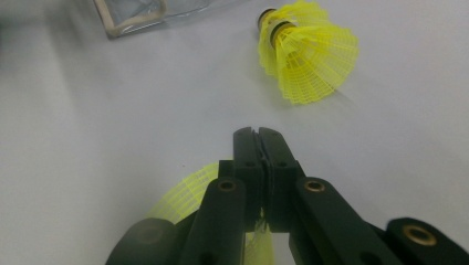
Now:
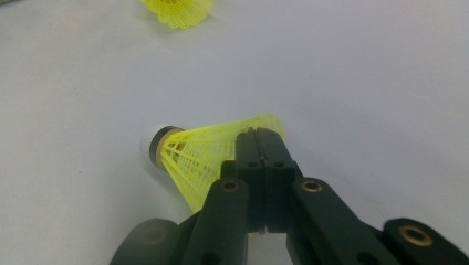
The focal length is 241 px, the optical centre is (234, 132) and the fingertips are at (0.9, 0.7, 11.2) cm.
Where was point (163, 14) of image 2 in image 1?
[283, 82]
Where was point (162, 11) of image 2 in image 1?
[282, 78]
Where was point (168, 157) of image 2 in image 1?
out of view
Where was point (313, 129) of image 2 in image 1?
out of view
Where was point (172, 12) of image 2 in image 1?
[291, 80]
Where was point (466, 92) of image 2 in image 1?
out of view
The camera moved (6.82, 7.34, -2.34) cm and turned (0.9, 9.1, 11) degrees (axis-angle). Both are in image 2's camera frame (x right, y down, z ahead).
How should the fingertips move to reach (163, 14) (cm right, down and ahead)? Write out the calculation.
Same point in image 1: (283, 82)
Lens distortion: small
Without the rotation = (283, 82) rotated by (-0.9, -9.1, -11) degrees = (234, 82)
Parallax in x = 234 − 163 = 71 px
Pixels from centre = 234 − 234 = 0 px
Depth = (focal length × move right − pixels from centre × move ahead) / parallax = (241 × 6.82 − 0 × (-2.34)) / 71 = (1643.62 − 0) / 71 = 1643.62 / 71 = 23.1 cm
Right of the camera = (x − centre x) × depth / focal length = (163 − 234) × 23.1 / 241 = -6.8 cm
Down from the camera = (y − centre y) × depth / focal length = (14 − 132) × 23.1 / 241 = -11.3 cm
From the fingertips = (right, down, depth) − fingertips = (-6.8, -11.3, 23.1) − (0.9, 0.7, 11.2) = (-7.7, -12.0, 11.9) cm
If I closed now, would that point be between the fingertips? no
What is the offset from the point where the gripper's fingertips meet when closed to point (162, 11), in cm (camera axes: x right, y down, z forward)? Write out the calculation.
Same point in image 1: (282, 78)
Lens distortion: small
Without the rotation = (282, 78) rotated by (-0.9, -9.1, -11) degrees = (233, 78)
Parallax in x = 233 − 162 = 71 px
Pixels from centre = 233 − 234 = -1 px
Depth = (focal length × move right − pixels from centre × move ahead) / parallax = (241 × 6.82 − (-1) × (-2.34)) / 71 = (1643.62 − 2.34) / 71 = 1641.28 / 71 = 23.1 cm
Right of the camera = (x − centre x) × depth / focal length = (162 − 234) × 23.1 / 241 = -6.9 cm
Down from the camera = (y − centre y) × depth / focal length = (11 − 132) × 23.1 / 241 = -11.6 cm
From the fingertips = (right, down, depth) − fingertips = (-6.9, -11.6, 23.1) − (0.9, 0.7, 11.2) = (-7.8, -12.3, 11.9) cm
If I closed now, would that point be between the fingertips? no
